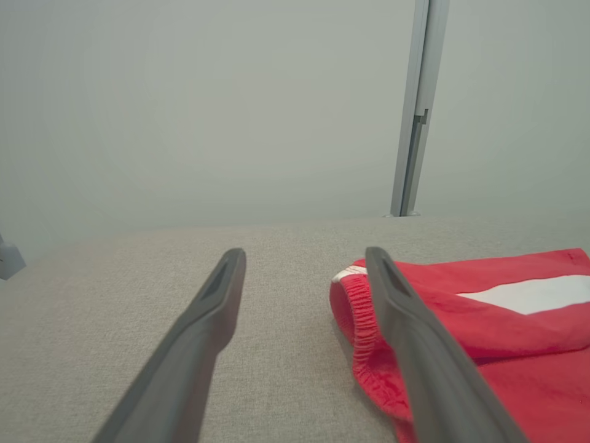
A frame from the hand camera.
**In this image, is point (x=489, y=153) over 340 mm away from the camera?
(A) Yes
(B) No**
(A)

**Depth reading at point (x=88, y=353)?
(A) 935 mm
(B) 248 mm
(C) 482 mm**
(B)

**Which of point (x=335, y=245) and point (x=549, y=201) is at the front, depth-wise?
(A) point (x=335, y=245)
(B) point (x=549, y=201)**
(A)

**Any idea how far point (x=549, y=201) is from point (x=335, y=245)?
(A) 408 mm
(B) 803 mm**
(B)

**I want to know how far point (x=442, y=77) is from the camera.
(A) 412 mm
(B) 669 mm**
(B)

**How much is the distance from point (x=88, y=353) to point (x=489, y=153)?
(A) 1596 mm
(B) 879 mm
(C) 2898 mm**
(B)

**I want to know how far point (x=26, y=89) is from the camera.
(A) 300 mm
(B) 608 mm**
(B)

